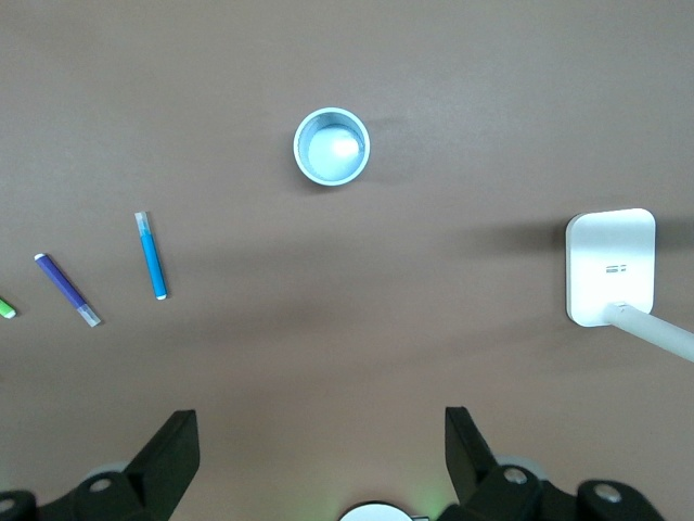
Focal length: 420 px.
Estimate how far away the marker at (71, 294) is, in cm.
60.7
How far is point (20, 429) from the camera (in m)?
0.69
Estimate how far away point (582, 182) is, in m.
0.59
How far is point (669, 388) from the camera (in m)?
0.65
